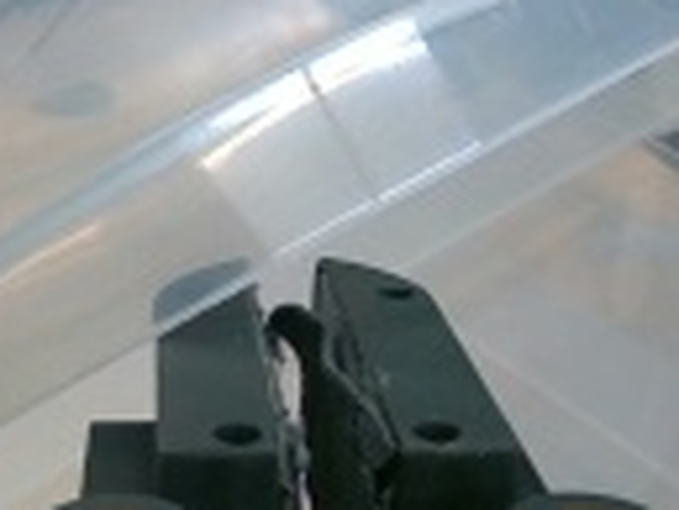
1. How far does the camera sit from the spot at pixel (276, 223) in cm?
The camera is separated from the spot at pixel (276, 223) by 10.5 cm.
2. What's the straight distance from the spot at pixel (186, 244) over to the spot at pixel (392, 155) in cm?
The 3D distance between the spot at pixel (186, 244) and the spot at pixel (392, 155) comes to 2.3 cm.
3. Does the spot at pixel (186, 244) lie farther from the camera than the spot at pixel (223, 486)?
Yes.
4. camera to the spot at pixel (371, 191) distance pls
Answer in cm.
The spot at pixel (371, 191) lies at roughly 11.1 cm from the camera.
